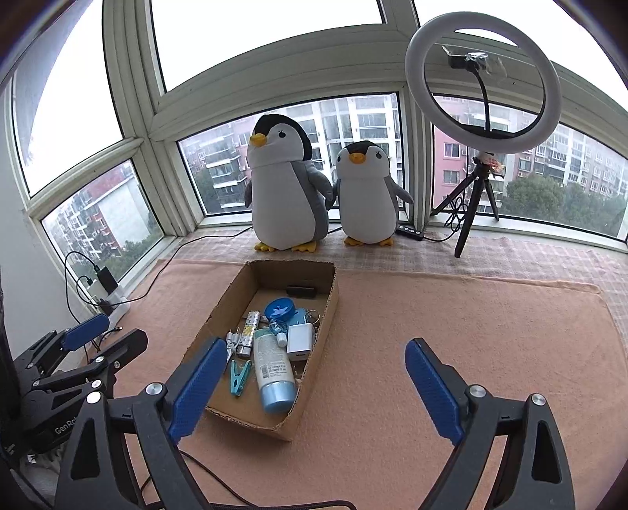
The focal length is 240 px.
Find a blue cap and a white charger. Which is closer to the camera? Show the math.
Blue cap: pixel (278, 395), depth ≈ 25.2 cm
White charger: pixel (299, 333), depth ≈ 32.6 cm
Depths: 25.2 < 32.6
Answer: blue cap
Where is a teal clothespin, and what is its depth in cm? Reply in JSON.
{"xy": [238, 379], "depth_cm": 29.9}
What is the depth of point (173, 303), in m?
0.48
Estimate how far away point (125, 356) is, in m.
0.12
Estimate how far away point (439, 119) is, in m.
0.31
